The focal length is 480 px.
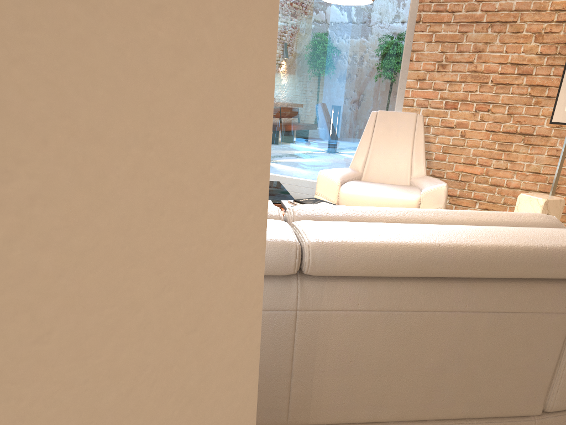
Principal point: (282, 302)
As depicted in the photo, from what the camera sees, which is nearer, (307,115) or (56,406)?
(56,406)

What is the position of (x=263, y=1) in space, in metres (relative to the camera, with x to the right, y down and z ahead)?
(-0.02, -0.35, 0.57)

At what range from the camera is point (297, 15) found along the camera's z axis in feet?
15.7

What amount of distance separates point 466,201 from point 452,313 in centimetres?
351

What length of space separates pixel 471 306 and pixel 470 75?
3590 mm

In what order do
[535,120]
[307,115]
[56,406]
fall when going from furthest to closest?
[307,115]
[535,120]
[56,406]

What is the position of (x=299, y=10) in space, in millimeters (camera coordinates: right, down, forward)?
(167, -2886, 4766)

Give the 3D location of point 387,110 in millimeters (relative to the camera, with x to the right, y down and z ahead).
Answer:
(911, -1673, 4215)

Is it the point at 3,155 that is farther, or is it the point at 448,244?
the point at 448,244

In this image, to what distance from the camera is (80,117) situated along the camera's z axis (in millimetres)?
404

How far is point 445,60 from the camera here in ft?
13.6

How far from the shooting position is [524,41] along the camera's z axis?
382 centimetres

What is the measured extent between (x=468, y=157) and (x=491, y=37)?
37.1 inches

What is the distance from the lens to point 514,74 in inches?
154

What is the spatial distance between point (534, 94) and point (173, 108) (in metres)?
4.28

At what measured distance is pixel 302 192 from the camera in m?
5.29

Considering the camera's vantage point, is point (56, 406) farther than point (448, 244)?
No

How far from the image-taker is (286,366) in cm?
125

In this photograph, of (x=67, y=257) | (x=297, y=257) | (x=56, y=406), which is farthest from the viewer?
(x=297, y=257)

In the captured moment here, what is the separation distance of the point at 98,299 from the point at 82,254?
0.16 feet

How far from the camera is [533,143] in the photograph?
3997 mm

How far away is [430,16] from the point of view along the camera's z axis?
13.5ft

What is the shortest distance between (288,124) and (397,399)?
4.43m
